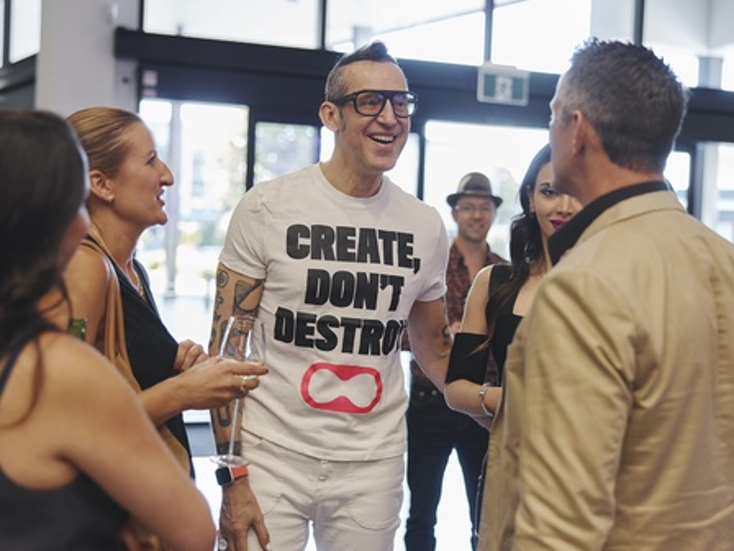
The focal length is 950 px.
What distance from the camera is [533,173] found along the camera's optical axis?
246 cm

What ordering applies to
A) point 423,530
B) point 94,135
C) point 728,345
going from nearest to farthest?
point 728,345
point 94,135
point 423,530

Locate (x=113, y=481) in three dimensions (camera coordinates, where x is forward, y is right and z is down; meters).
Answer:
(1.12, -0.30, 0.24)

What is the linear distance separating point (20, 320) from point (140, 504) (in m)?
0.26

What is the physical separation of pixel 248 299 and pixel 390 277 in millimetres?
338

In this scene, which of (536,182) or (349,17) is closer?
(536,182)

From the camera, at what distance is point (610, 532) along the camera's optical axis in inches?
51.6

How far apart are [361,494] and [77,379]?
3.89 ft

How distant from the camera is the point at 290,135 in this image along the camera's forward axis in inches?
287

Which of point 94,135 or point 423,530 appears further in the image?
point 423,530

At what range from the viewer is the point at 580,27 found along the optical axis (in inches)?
328

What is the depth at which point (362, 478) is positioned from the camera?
85.2 inches

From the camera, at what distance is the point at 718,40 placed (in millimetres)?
8900

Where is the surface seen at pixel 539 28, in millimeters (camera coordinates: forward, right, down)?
(8149, 1485, -2120)

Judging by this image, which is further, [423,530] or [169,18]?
[169,18]

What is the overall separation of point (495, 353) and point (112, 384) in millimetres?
1369

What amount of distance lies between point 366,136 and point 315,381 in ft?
1.90

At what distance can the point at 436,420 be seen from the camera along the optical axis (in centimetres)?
354

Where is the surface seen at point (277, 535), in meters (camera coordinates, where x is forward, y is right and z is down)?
(2.10, -0.20, 0.57)

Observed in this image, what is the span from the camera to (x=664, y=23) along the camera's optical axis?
868 centimetres

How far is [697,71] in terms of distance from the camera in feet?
29.1

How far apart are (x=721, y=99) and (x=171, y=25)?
495cm

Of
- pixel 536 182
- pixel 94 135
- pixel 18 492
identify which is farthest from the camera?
pixel 536 182
